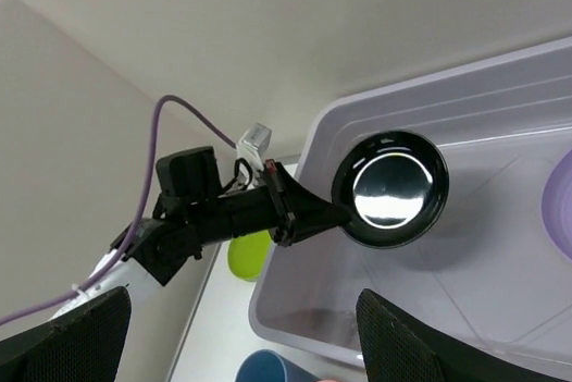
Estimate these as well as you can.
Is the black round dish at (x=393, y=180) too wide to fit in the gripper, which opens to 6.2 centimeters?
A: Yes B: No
A
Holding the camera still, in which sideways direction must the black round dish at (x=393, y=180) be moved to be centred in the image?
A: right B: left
B
